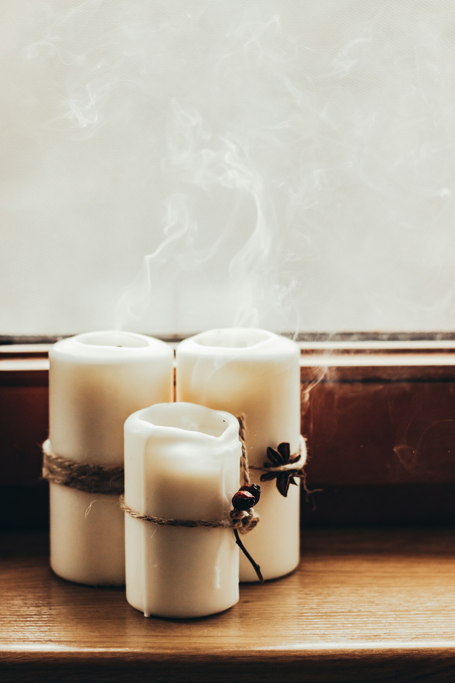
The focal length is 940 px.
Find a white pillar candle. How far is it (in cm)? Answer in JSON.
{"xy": [98, 440], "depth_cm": 52.5}
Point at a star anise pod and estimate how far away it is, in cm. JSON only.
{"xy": [277, 462], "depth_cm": 53.3}
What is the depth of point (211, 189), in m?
0.601
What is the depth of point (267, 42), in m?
0.586
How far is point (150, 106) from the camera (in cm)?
59.5
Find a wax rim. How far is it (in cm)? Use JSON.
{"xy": [182, 431], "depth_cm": 49.2}
